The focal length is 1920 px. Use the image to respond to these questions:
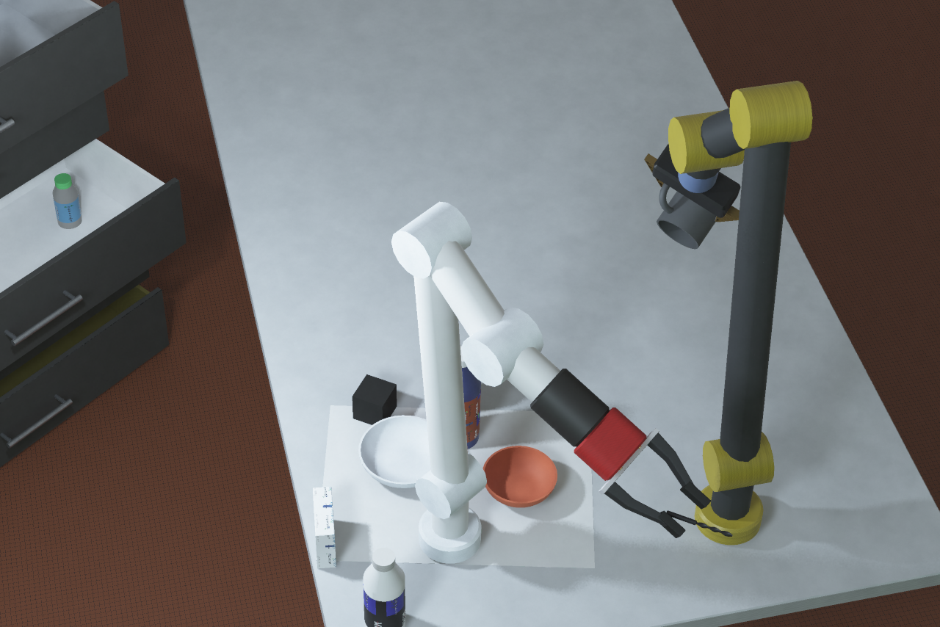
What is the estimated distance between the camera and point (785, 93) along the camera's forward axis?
2285mm

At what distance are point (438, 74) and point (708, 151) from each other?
1.126 meters

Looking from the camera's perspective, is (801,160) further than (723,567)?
Yes

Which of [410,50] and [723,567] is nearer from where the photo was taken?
[723,567]

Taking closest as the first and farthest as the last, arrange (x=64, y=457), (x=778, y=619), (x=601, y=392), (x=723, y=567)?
(x=723, y=567) → (x=601, y=392) → (x=778, y=619) → (x=64, y=457)

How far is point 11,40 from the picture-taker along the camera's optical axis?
3.397m

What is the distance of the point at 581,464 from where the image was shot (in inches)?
110.38

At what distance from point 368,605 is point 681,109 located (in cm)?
123.6

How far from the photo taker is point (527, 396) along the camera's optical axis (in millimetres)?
2262

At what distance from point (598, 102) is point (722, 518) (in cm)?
97.1

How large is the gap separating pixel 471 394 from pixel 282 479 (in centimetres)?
92.8

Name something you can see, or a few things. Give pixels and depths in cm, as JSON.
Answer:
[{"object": "box", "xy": [324, 527], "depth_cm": 261.8}]

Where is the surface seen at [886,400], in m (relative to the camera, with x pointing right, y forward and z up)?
(0.810, 3.749, -0.169)

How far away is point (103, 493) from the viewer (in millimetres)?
3543

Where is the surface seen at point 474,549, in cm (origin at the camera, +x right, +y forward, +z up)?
(0.6, 267.0, -32.7)

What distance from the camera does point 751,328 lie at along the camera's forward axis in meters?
2.472

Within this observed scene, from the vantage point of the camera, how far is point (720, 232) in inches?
124.52

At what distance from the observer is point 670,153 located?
256.9 centimetres
